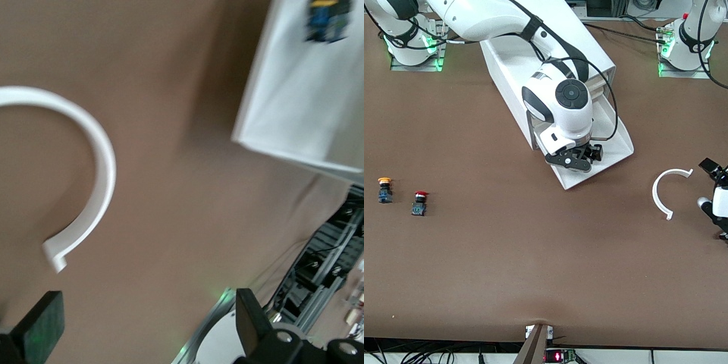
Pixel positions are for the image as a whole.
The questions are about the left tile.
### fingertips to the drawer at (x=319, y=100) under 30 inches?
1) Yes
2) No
1) Yes

